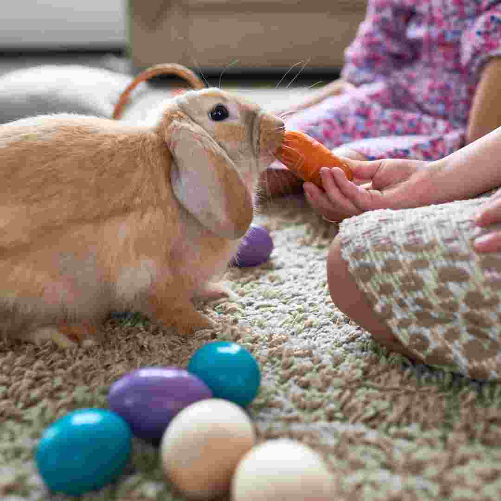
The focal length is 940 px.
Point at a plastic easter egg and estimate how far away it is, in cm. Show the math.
Position in the image: (155, 398)
Edge pixels: (112, 409), (205, 383)
Size in pixels = √((205 − 112)² + (409 − 383)²) = 97 px
True size ≈ 5.6 cm
Distance from the camera = focal length × true size ÷ size in pixels = 940 × 5.6 ÷ 97 = 54.3 cm
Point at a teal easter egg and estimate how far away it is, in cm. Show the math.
Position in the image: (83, 451)
Edge pixels: (41, 476), (127, 425)
Size in pixels = √((127 − 41)² + (476 − 425)²) = 100 px
True size ≈ 5.5 cm
Distance from the camera = focal length × true size ÷ size in pixels = 940 × 5.5 ÷ 100 = 51.7 cm
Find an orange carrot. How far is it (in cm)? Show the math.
Position in the image: (308, 157)
Edge pixels: (282, 144), (352, 178)
Size in pixels = √((352 − 282)² + (178 − 144)²) = 78 px
True size ≈ 6.0 cm
Distance from the camera = focal length × true size ÷ size in pixels = 940 × 6.0 ÷ 78 = 72.3 cm
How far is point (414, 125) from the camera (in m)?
0.978
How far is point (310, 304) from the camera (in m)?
0.723
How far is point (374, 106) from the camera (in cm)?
101.5
